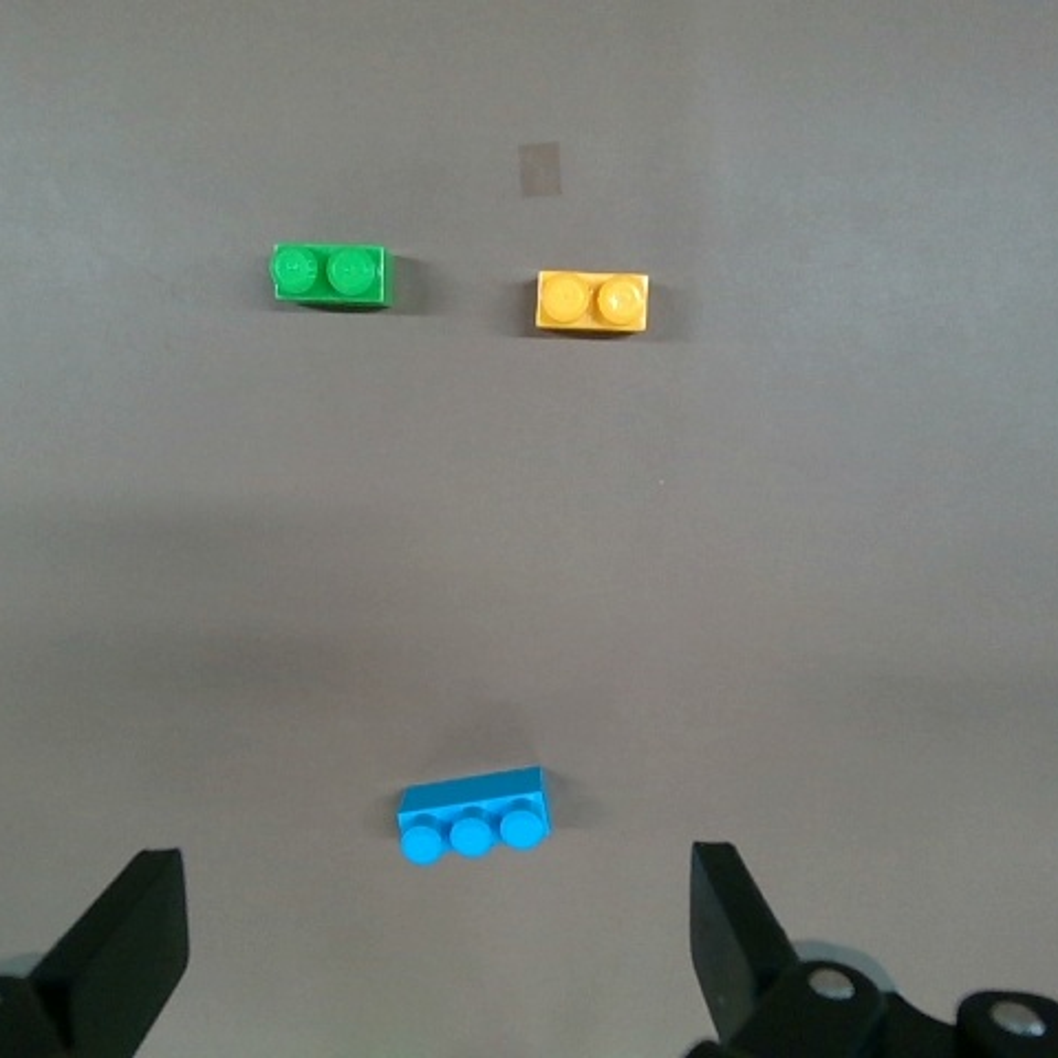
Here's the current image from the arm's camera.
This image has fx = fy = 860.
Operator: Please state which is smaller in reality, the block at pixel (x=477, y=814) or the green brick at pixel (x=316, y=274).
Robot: the green brick
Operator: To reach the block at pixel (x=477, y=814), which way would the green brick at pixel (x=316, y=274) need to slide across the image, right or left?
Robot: right
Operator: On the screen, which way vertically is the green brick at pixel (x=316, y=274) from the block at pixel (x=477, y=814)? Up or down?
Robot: up
